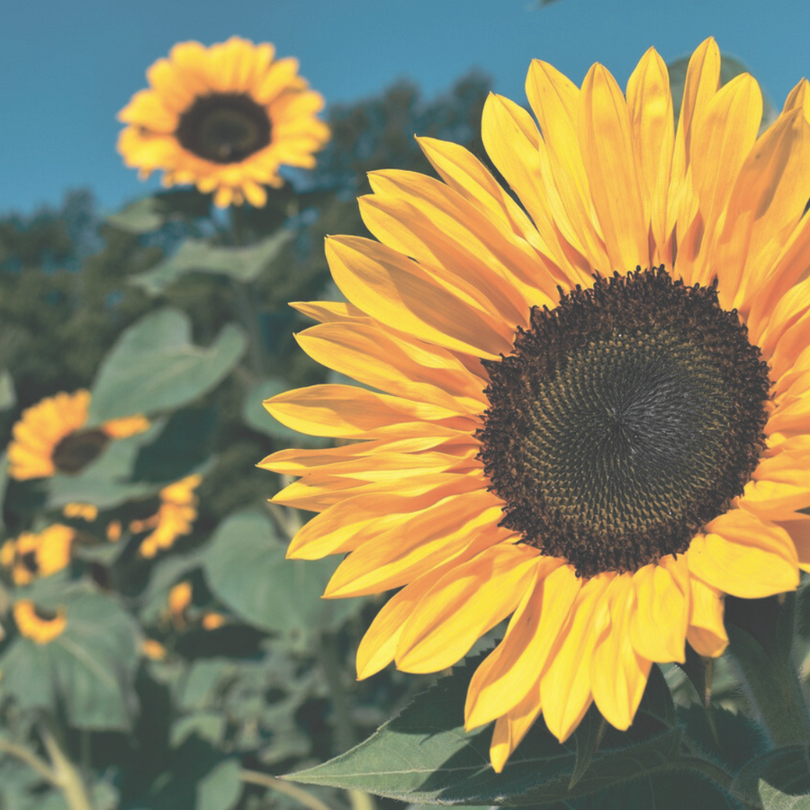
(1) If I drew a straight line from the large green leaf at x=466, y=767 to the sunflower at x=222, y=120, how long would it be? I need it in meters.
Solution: 0.703 meters
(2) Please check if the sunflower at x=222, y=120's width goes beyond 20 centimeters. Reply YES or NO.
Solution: NO
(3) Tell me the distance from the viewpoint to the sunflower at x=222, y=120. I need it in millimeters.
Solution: 1039 millimeters
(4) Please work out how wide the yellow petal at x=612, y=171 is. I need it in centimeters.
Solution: 1.7 centimeters
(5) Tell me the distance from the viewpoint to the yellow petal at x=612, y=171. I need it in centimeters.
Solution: 45.6 centimeters
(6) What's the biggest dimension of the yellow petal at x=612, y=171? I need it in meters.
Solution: 0.069 meters
